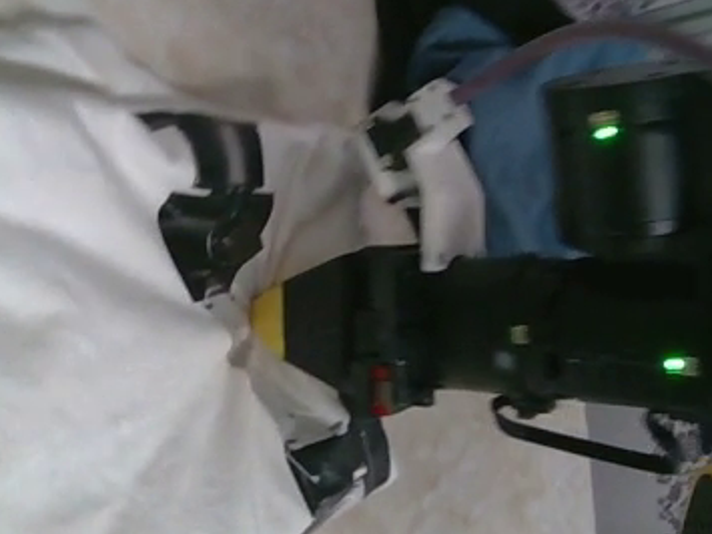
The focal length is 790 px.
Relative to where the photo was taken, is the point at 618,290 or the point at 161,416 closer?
the point at 618,290

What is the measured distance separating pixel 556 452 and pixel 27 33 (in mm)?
561

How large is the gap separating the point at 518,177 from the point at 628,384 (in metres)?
0.267

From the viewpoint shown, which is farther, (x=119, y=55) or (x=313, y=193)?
(x=313, y=193)

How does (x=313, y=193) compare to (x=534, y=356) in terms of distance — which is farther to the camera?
(x=313, y=193)

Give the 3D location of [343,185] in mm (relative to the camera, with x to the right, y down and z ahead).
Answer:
(-6, -41, 392)

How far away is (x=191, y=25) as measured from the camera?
0.383m

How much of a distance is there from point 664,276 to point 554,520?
45.6 cm

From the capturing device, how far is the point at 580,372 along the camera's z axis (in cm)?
29.5

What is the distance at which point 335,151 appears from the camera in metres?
0.391

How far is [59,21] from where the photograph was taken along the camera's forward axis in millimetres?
318

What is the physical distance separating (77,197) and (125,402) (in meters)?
0.078

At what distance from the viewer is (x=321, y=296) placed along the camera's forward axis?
0.346m

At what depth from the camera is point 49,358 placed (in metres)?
0.264

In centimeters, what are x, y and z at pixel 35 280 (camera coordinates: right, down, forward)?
(-10.9, 0.4, 26.3)

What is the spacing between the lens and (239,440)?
0.345m

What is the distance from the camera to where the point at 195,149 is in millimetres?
333

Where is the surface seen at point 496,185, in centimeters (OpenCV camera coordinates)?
(9.1, -5.3, 51.9)

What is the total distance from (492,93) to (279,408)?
0.264 m

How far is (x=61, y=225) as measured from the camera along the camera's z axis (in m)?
0.277

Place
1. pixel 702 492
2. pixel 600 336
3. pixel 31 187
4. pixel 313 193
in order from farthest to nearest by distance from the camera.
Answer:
pixel 313 193, pixel 600 336, pixel 31 187, pixel 702 492

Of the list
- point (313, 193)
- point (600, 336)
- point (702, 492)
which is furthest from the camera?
point (313, 193)

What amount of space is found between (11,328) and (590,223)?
0.199 metres
